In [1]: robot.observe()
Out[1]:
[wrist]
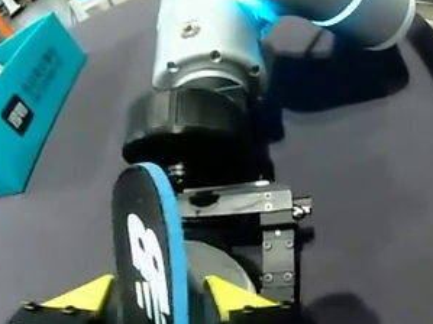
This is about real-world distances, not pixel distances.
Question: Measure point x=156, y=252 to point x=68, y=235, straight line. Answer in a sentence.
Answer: My estimate is 276 mm.

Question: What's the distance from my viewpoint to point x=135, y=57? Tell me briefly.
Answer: 528 mm.

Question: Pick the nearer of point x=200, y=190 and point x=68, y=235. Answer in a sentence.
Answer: Point x=200, y=190 is in front.

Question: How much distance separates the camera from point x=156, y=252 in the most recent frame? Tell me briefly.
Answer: Depth: 95 mm.

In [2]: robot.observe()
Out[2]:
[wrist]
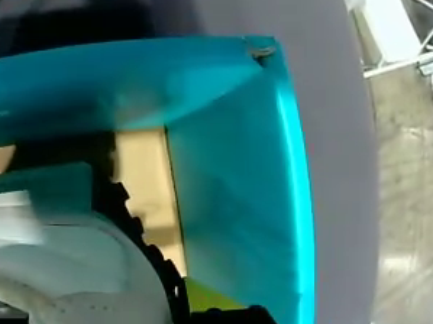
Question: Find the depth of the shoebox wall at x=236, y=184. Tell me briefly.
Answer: Approximately 130 mm.

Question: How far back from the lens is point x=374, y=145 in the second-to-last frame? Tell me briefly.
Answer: 268 mm from the camera.

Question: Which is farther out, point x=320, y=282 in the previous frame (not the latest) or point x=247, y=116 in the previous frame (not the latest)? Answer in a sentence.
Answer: The more distant is point x=320, y=282 in the previous frame (not the latest).

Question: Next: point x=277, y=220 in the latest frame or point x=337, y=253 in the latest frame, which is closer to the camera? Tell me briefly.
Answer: Looks like point x=277, y=220 in the latest frame.

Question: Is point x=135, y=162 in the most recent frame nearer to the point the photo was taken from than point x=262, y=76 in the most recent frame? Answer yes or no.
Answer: no

